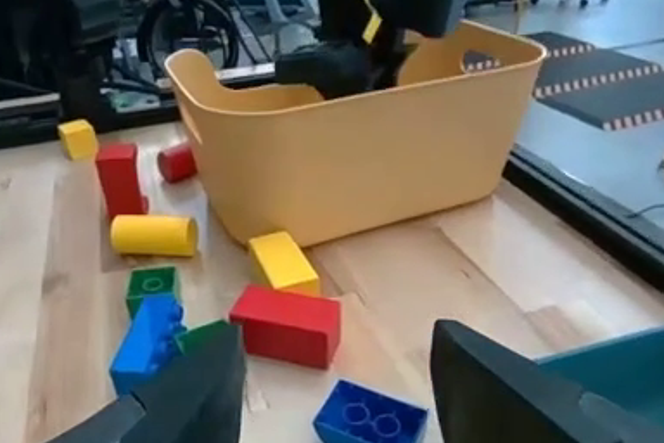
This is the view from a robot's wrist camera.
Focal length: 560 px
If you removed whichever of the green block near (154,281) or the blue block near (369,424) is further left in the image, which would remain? The blue block.
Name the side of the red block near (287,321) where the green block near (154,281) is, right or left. Left.
